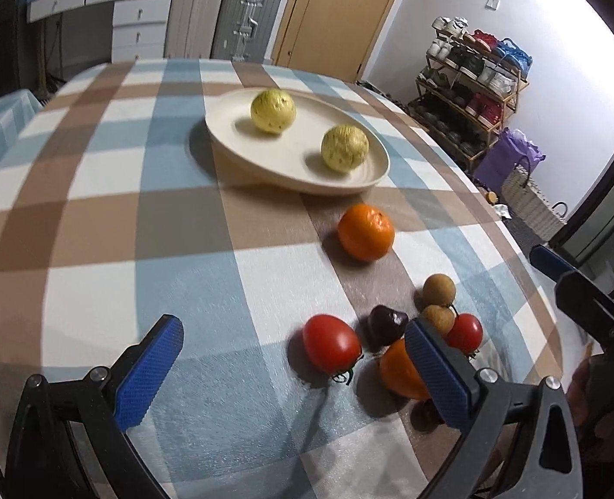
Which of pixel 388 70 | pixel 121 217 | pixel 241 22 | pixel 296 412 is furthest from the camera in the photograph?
pixel 388 70

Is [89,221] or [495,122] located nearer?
[89,221]

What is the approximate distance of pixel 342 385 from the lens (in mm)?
184

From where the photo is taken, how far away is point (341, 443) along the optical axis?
6.07 inches

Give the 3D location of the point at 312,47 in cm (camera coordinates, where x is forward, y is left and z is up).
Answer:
(262.4, -10.1, 249.9)

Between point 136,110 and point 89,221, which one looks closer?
point 89,221

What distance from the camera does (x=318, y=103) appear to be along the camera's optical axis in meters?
0.425

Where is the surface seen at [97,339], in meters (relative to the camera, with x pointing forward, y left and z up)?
(0.139, 0.147, -0.066)

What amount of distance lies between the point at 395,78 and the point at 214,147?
3426 mm

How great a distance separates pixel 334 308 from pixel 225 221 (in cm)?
12.8

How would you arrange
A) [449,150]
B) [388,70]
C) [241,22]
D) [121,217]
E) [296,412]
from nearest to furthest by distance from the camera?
[296,412] < [121,217] < [241,22] < [449,150] < [388,70]

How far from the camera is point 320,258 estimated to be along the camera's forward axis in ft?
0.829

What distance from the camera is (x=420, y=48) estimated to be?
2.284 m

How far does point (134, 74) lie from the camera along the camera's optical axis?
15.79 inches

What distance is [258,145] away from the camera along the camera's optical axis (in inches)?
13.00

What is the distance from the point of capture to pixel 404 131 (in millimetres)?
588

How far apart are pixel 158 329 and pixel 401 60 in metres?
3.692

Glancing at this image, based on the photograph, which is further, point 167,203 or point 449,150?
point 449,150

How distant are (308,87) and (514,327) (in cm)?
65.9

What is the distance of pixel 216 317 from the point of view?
186mm

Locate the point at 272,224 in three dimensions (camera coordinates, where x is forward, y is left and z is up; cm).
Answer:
(25.9, 3.4, 2.4)

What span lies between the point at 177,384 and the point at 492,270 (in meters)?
0.436

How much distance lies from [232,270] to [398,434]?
19.5 centimetres
